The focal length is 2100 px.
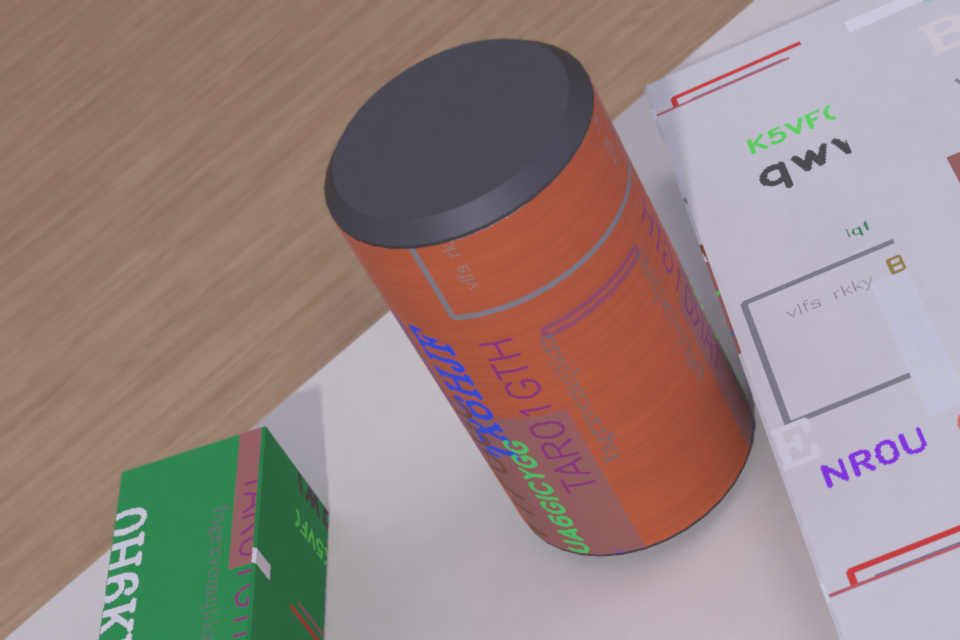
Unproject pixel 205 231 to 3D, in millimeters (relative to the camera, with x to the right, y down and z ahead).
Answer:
(-286, -92, 2191)

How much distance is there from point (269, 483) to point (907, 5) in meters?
0.217

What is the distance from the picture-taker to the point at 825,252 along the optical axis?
0.524 m

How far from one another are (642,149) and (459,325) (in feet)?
0.596

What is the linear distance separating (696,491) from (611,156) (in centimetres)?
9.5

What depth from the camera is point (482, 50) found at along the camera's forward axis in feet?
1.593

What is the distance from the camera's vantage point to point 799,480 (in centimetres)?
47.7

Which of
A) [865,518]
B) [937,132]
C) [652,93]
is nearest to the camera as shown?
[865,518]

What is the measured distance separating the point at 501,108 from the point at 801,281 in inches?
3.91

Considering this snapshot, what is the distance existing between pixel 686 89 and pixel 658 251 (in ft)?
0.380

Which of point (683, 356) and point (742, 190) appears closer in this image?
point (683, 356)

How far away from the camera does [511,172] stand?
1.477 ft

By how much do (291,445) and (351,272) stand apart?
1440mm

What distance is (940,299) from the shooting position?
1.633 ft

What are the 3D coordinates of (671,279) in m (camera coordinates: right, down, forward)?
(0.045, -0.009, 0.493)

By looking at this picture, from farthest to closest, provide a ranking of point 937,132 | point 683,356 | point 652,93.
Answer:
point 652,93
point 937,132
point 683,356

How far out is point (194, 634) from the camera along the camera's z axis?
0.514 m

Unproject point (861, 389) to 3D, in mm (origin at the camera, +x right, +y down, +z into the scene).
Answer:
(89, 16, 488)

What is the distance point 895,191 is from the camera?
529 mm

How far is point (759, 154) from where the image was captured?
1.836 ft

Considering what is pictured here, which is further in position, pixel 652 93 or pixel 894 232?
pixel 652 93

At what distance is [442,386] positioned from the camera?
0.502 m
